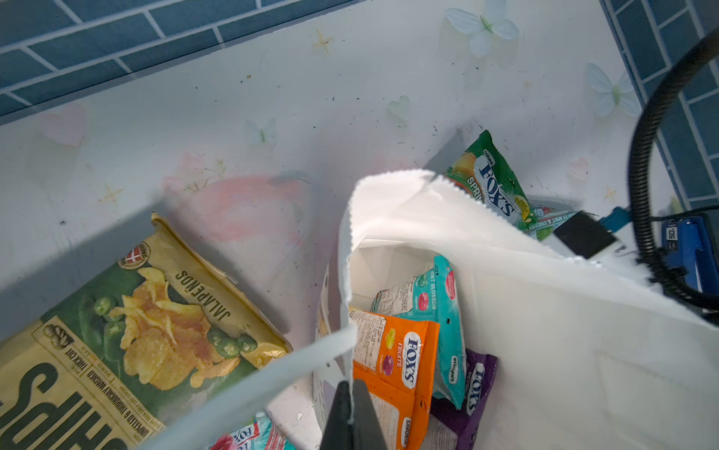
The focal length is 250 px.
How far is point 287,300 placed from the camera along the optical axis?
0.332m

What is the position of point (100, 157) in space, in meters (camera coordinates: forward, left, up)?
(0.314, 0.310, 0.103)

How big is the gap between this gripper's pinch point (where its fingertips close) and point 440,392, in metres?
0.138

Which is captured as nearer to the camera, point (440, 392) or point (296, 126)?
point (440, 392)

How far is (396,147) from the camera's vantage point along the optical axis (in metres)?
0.361

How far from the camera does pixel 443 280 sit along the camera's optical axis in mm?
199

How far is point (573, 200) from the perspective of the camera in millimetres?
395

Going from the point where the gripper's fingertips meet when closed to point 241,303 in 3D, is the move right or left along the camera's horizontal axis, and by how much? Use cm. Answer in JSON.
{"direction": "left", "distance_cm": 12.2}

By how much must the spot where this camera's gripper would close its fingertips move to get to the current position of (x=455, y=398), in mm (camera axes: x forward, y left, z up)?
(99, -82, -58)

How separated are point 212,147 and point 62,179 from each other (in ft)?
0.581

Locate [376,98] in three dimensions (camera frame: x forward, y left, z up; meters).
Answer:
(0.361, -0.038, 0.196)

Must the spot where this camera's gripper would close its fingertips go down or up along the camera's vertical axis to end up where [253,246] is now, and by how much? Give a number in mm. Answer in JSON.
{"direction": "up", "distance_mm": 49}

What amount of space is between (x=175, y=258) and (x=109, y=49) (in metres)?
0.257

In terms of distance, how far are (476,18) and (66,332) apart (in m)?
0.620

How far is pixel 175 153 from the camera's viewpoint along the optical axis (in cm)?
32.4

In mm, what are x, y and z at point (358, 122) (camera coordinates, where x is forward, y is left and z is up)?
(356, -12, 163)

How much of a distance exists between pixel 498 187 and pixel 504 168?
0.029m

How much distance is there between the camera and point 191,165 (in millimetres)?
326

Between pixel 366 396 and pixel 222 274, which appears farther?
pixel 222 274

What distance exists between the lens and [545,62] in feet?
1.312

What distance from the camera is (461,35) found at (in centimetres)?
38.3

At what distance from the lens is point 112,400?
22.4 centimetres

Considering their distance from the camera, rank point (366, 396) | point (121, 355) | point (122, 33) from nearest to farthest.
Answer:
1. point (366, 396)
2. point (121, 355)
3. point (122, 33)

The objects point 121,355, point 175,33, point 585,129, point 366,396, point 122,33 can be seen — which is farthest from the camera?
point 585,129

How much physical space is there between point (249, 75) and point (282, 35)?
0.070m

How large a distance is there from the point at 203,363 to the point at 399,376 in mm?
194

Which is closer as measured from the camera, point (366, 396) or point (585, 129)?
point (366, 396)
